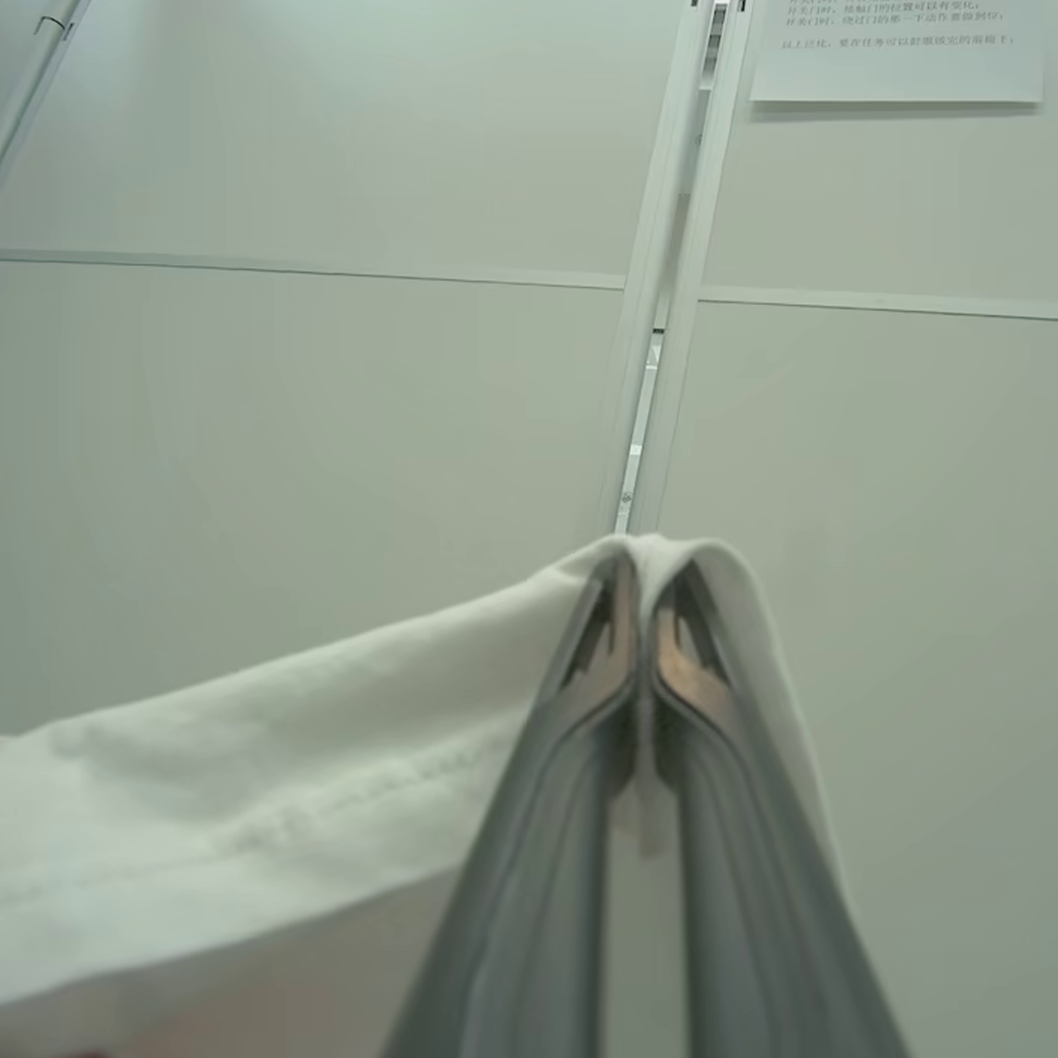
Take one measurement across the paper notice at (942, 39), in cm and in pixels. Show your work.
Real size ≈ 30.3 cm
Endpoints: (764, 39), (1040, 39)
Size in the image = 1040 − 764 = 276 px
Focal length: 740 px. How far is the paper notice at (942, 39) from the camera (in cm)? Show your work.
Distance = focal length × real size / size in the image = 740 × 30.3 / 276 = 81.2 cm
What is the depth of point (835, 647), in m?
0.660
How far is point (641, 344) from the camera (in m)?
0.766
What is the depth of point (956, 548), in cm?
66.5
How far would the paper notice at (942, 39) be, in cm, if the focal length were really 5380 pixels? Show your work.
Distance = focal length × real size / size in the image = 5380 × 30.3 / 276 = 590.6 cm
